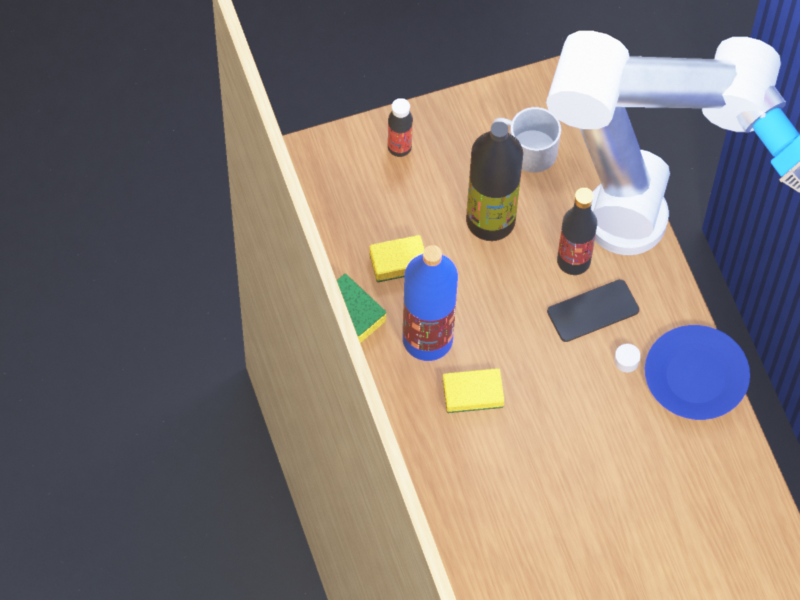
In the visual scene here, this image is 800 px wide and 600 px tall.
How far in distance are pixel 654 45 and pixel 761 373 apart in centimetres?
84.1

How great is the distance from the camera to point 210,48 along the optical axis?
5720 millimetres

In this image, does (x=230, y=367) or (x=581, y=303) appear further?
(x=230, y=367)

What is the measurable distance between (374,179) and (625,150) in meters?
0.508

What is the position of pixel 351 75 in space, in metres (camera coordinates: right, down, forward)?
(-0.109, -0.504, 5.693)

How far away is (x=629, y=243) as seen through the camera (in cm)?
442.4

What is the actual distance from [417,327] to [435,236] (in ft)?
0.882

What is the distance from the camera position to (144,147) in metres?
5.601

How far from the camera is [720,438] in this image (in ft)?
14.096

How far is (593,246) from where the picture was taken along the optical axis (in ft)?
14.365

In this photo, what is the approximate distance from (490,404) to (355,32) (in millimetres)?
1667

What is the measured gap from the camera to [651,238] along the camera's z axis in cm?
442.9

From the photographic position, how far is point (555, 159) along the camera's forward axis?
453.2 cm

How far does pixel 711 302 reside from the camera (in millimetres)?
5448

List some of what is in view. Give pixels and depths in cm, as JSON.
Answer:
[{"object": "phone", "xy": [593, 310], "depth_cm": 439.4}, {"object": "mug", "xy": [536, 137], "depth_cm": 455.4}]

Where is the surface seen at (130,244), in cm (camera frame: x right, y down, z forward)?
(-58.3, -12.0, 549.1)

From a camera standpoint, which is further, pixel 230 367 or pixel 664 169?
pixel 230 367
